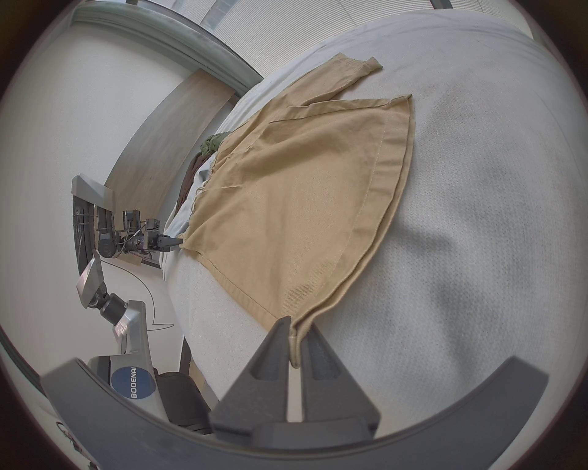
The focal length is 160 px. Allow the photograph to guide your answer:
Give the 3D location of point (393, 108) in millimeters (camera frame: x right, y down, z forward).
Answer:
(98, -125, 113)

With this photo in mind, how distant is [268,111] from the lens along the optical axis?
0.845 feet

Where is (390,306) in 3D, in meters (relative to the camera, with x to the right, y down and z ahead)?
(0.055, 0.041, 0.077)

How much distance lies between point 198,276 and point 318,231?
0.259 m

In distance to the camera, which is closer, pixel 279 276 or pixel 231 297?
pixel 279 276

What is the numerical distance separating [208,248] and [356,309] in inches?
9.38

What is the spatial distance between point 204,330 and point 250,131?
0.376 metres

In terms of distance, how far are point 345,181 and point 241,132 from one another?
30.0 cm

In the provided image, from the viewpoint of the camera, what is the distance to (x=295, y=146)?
0.166m

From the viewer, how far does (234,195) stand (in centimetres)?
23.9

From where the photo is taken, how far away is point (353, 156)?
124mm

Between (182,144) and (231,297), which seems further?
(182,144)

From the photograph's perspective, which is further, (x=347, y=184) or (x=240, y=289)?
(x=240, y=289)

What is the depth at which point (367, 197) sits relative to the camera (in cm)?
10.4

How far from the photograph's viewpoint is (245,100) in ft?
2.785

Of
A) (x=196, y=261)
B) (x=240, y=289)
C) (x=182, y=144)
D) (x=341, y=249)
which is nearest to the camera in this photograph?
(x=341, y=249)

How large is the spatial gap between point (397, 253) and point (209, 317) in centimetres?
24.4

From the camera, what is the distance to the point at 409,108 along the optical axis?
0.337 ft

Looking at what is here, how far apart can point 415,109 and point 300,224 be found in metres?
0.157

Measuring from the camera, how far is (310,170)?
0.501 feet

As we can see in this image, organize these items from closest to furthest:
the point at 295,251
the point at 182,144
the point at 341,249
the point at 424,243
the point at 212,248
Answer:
the point at 424,243
the point at 341,249
the point at 295,251
the point at 212,248
the point at 182,144

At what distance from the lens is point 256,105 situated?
50.9 cm

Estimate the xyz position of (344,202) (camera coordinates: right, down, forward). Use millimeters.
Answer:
(39, -25, 117)
